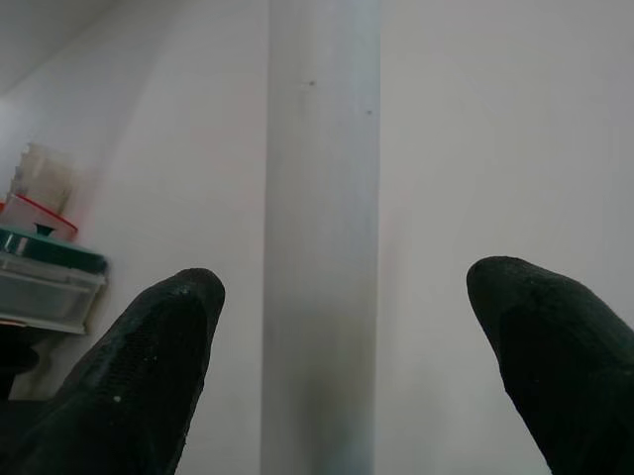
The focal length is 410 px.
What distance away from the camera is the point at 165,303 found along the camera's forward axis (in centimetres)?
7.5

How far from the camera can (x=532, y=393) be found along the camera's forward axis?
2.92 inches

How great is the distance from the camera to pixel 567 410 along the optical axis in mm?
65

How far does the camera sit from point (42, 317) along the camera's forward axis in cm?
80.3

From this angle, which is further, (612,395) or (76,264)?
(76,264)

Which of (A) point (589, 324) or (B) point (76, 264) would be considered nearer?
(A) point (589, 324)

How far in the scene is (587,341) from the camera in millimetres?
63

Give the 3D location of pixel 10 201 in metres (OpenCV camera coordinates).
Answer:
(-0.705, -0.082, 0.913)

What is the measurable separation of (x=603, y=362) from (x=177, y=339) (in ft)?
0.227

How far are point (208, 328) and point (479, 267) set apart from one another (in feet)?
0.208

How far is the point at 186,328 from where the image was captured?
0.248 feet

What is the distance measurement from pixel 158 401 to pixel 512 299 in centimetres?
6.6

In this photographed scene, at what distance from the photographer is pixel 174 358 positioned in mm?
70

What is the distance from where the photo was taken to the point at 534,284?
75 millimetres

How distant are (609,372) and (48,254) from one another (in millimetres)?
955

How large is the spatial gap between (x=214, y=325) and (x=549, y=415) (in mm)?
68

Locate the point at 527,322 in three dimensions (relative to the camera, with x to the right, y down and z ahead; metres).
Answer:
(0.038, 0.016, 0.074)

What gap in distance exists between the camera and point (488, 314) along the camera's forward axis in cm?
8.9

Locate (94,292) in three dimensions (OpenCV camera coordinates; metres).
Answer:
(-0.469, 0.114, 0.836)

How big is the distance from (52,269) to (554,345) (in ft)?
3.099
